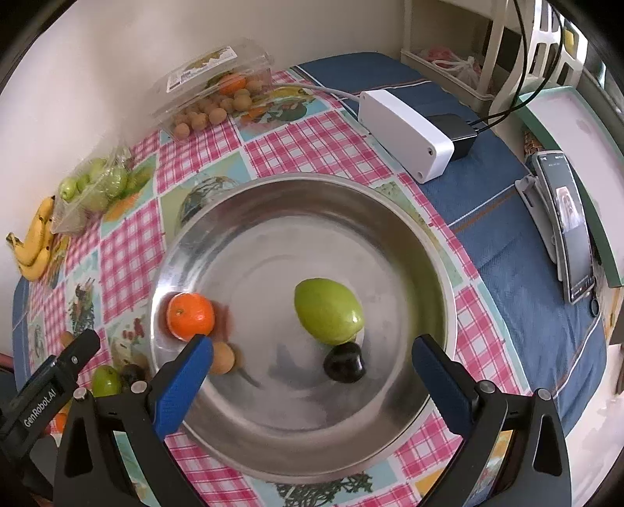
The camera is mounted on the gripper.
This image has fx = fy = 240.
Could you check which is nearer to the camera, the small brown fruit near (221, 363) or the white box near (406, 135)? small brown fruit
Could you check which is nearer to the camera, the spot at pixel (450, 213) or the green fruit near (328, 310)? green fruit near (328, 310)
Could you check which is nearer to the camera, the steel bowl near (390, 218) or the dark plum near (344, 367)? dark plum
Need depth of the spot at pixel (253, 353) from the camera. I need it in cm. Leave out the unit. 17.5
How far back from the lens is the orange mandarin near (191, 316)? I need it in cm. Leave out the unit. 15.9
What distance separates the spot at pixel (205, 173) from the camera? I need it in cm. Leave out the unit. 24.2
